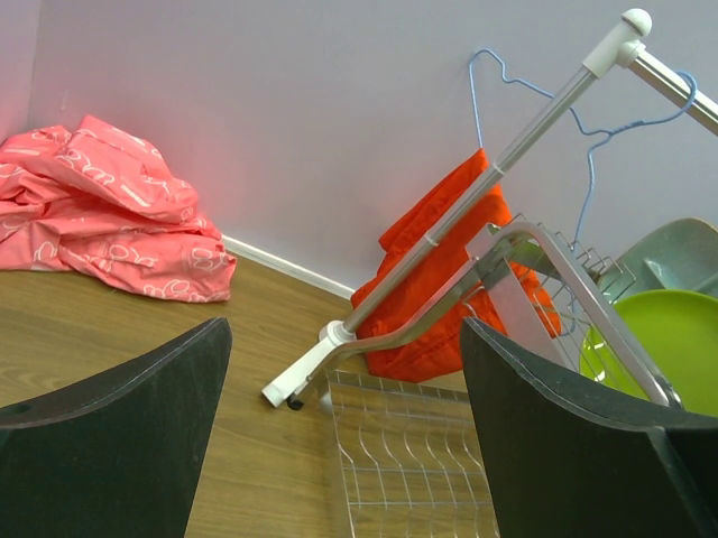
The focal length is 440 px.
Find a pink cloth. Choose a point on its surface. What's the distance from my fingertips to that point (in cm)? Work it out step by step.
Where the fingertips would meet: at (343, 329), depth ~ 14.9 cm
Pink cloth: at (93, 204), depth ~ 54.8 cm
Ahead = object depth - fingertip depth = 54.8 - 14.9 = 39.9 cm
Right of the fingertips ~ -33.2 cm
Down from the fingertips ~ -10.7 cm
Distance = sqrt(ahead**2 + right**2 + down**2) = sqrt(39.9**2 + (-33.2)**2 + (-10.7)**2) = 53.0 cm
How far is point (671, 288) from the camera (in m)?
0.439
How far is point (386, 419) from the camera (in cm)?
67.4
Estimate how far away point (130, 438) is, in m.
0.087
